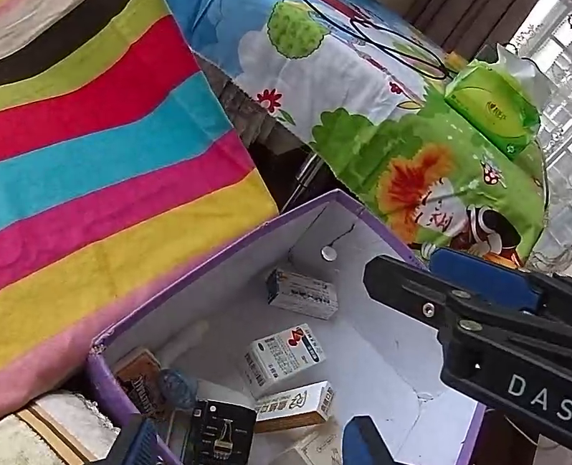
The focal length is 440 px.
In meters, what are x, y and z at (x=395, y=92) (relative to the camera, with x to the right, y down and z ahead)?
(0.127, -0.164, 0.487)

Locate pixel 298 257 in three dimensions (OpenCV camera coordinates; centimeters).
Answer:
(1.4, 2.8, 49.8)

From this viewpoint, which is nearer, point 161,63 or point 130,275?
point 130,275

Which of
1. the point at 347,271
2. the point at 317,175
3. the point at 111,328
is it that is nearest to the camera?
the point at 111,328

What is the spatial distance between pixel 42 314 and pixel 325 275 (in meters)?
0.326

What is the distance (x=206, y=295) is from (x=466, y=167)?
1.067 feet

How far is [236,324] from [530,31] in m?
1.405

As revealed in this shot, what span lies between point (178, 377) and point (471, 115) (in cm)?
50.4

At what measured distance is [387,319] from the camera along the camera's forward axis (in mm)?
472

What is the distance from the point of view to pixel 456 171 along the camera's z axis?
1.576 feet

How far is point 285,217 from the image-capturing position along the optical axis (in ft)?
1.252

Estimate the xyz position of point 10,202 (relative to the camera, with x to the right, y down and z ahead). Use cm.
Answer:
(-19.0, -2.8, 26.5)

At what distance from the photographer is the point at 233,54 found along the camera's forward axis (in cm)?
57.3

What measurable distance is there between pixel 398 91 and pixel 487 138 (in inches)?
6.87

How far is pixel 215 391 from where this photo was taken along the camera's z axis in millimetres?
343

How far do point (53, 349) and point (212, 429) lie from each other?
0.389 feet

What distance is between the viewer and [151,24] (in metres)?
0.376

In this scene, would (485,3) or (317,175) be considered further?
(485,3)

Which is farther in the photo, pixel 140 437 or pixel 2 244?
pixel 2 244

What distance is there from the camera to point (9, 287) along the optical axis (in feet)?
0.742

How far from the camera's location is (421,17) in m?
1.284

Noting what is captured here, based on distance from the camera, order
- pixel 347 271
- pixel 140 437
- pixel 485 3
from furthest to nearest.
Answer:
pixel 485 3 → pixel 347 271 → pixel 140 437

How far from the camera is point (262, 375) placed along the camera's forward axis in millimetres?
381
